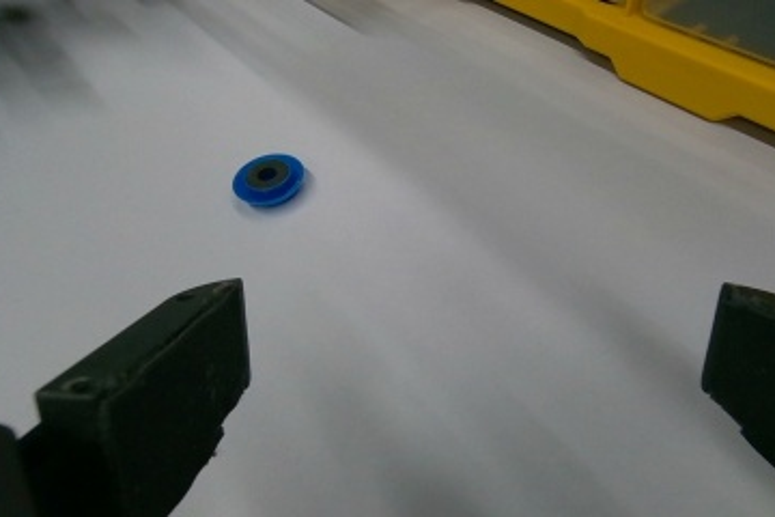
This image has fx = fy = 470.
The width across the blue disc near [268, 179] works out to 2.9 centimeters.
